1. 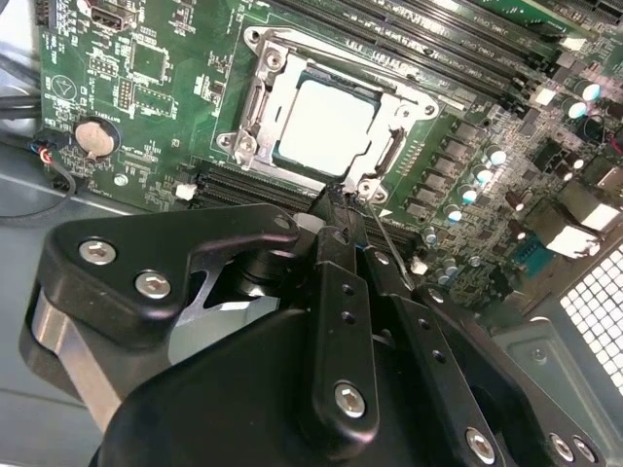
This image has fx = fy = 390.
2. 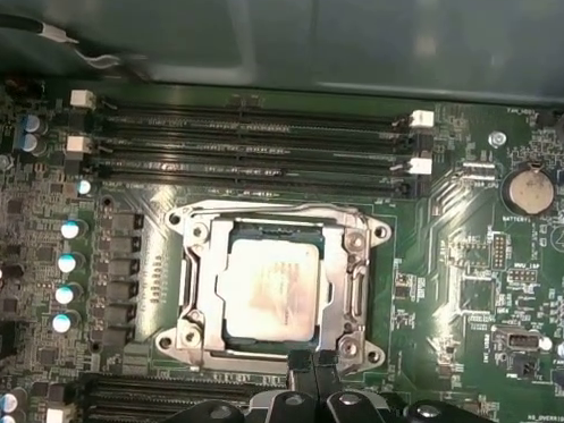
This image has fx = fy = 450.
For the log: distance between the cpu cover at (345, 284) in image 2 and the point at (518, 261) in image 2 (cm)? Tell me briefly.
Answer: About 8 centimeters, straight-line.
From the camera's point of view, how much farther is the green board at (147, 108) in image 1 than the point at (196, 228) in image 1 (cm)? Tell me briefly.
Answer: 11 centimeters.
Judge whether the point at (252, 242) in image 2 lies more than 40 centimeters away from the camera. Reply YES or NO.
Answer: NO.
